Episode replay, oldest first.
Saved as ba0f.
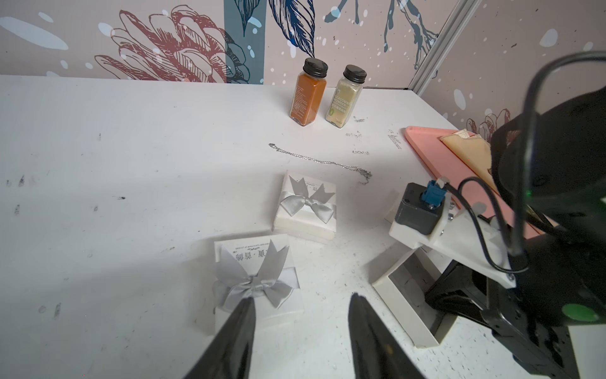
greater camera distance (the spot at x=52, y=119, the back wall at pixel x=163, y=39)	the back wall at pixel x=163, y=39
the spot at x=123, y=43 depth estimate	0.370 meters
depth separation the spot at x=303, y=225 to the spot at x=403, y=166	0.183 meters
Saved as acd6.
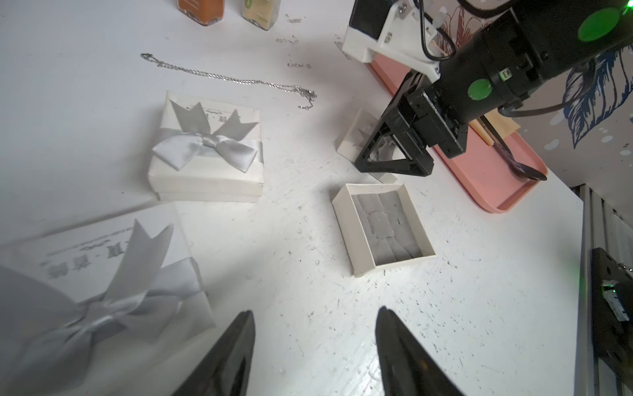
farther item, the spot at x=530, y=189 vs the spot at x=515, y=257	the spot at x=530, y=189
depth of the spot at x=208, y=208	0.178 meters
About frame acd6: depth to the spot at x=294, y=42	0.341 meters
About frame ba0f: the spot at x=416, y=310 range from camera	0.239 meters
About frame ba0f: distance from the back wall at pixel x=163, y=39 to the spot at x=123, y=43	0.064 meters
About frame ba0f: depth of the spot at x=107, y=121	0.312 meters
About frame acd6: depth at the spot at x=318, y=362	0.155 meters
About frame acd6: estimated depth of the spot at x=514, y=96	0.166 meters
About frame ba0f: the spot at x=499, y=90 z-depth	0.583 meters
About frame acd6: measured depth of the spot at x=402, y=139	0.191 meters
